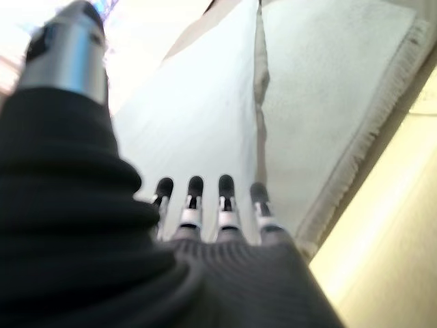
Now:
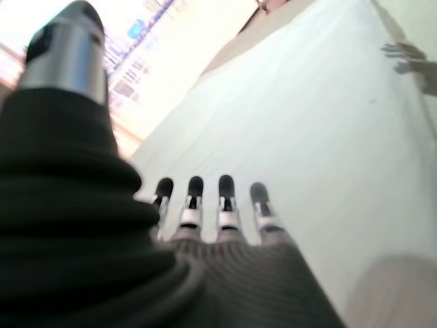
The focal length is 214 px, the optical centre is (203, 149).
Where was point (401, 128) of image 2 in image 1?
[246, 123]
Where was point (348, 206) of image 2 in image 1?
[213, 169]
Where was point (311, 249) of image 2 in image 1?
hidden
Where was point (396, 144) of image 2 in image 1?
[241, 133]
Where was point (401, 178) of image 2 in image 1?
[238, 153]
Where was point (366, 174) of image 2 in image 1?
[224, 151]
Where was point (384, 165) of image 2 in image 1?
[232, 146]
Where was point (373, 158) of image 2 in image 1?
[229, 142]
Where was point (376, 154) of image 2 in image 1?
[231, 140]
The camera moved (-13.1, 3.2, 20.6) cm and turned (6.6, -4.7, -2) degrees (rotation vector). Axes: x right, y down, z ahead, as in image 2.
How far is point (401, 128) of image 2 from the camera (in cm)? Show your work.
Same point in image 1: (246, 123)
Lens distortion: too large to triangulate
Depth by eye ~ 31.9 cm
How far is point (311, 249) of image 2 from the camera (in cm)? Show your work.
Same point in image 1: hidden, so can't triangulate
Depth by eye ~ 29.8 cm
